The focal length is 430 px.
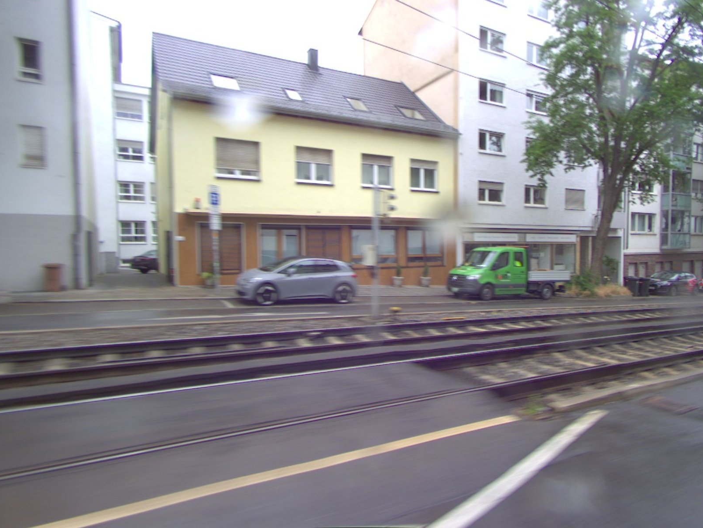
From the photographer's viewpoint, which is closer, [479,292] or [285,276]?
[285,276]

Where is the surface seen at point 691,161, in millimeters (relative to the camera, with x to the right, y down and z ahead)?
(27898, -8059, 34620)

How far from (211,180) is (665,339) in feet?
51.7

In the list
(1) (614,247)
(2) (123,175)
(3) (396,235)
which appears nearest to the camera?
(3) (396,235)

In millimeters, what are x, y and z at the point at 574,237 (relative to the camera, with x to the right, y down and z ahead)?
(14633, -1683, 27929)

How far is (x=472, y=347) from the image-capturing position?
7.70m

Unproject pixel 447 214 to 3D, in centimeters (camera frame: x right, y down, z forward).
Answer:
(496, -247, 2223)

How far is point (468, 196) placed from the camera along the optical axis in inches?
916

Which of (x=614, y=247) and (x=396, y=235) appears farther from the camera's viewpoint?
(x=614, y=247)

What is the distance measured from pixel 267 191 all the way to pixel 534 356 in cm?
1382

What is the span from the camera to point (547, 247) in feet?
88.4

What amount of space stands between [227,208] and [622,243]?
27.9 meters

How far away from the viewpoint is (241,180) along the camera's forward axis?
1808 cm

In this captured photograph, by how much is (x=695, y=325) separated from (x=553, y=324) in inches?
159

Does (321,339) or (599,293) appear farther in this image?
(599,293)

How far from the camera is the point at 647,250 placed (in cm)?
3213

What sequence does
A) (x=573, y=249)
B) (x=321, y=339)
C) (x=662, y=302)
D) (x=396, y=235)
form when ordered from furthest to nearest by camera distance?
(x=573, y=249), (x=396, y=235), (x=662, y=302), (x=321, y=339)

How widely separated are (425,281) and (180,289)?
38.5 ft

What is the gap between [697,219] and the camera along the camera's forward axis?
118ft

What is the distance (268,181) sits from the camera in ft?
61.0

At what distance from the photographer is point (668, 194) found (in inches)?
1351

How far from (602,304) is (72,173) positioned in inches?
762

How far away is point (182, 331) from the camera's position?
340 inches
